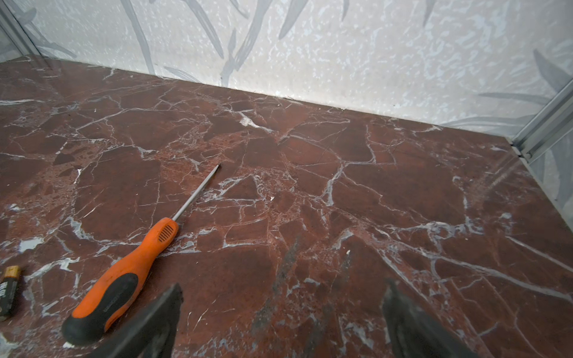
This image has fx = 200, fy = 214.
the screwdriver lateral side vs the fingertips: Left
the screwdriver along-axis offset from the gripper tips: 4 cm
